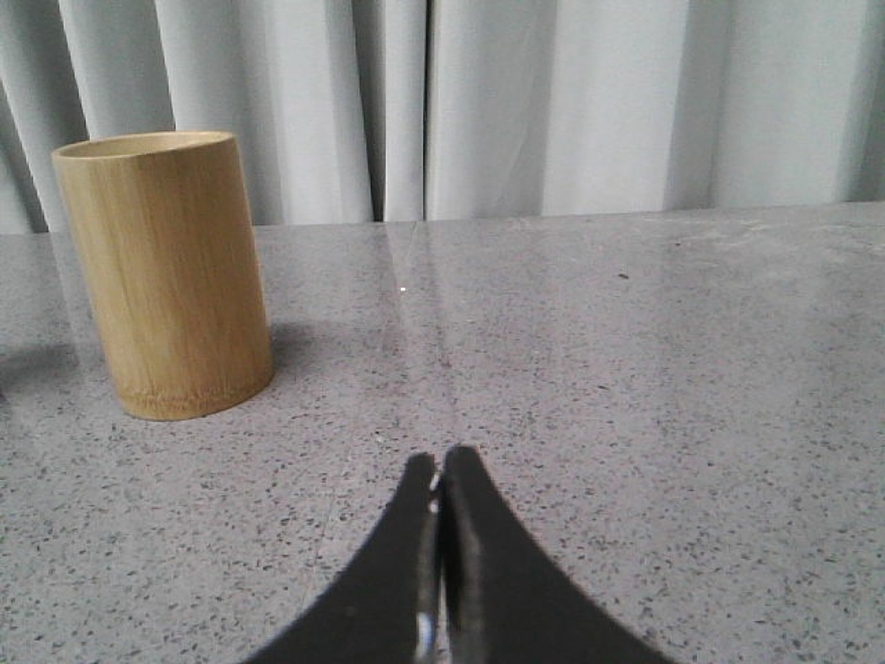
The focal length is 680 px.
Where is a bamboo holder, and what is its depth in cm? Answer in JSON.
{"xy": [158, 208], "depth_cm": 29.5}
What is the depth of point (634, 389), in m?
0.34
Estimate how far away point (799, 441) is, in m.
0.29
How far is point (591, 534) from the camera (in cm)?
24.6
